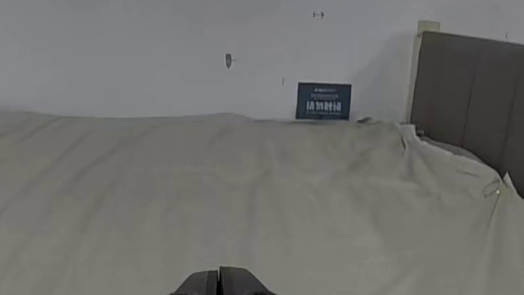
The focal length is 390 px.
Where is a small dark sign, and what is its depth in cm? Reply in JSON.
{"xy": [315, 101], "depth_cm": 121.8}
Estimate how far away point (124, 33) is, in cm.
116.3
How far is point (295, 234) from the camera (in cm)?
54.6
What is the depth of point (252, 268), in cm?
47.2
